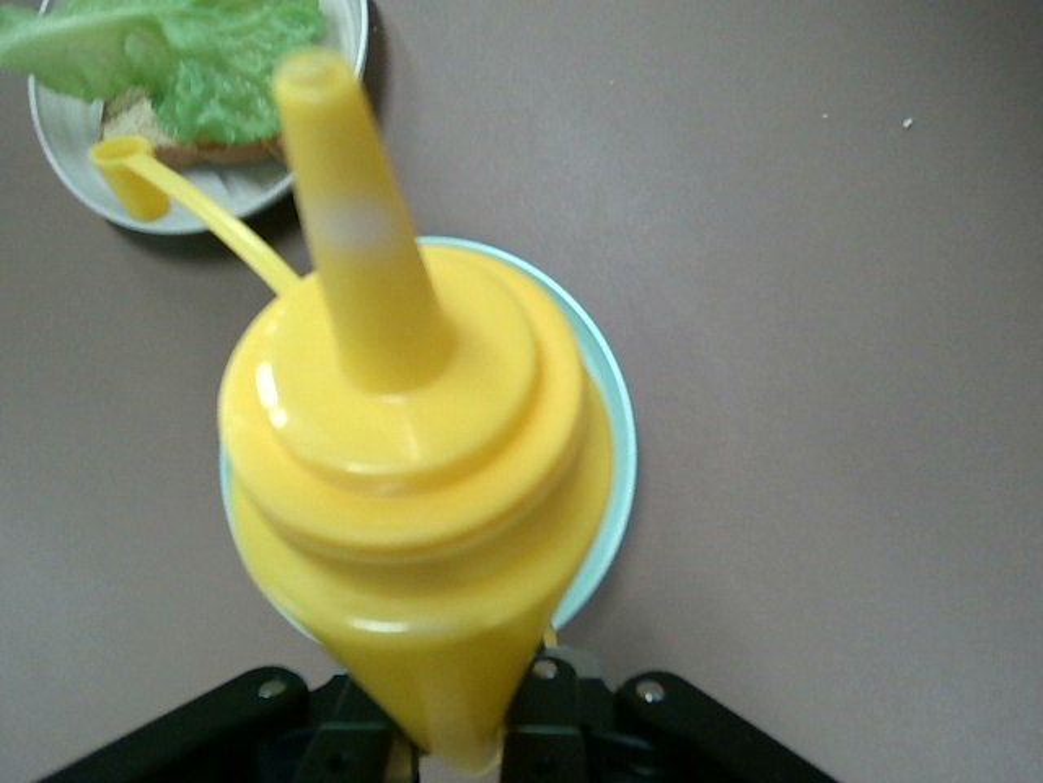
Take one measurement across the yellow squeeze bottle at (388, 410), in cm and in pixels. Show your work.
Physical span ~ 4.4 cm
Endpoints: (236, 544), (535, 283)
Span in pixels = sqrt((535 - 236)**2 + (544 - 283)**2) = 397 px
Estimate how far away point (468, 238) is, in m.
0.318
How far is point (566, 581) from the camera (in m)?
0.071
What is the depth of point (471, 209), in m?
0.320
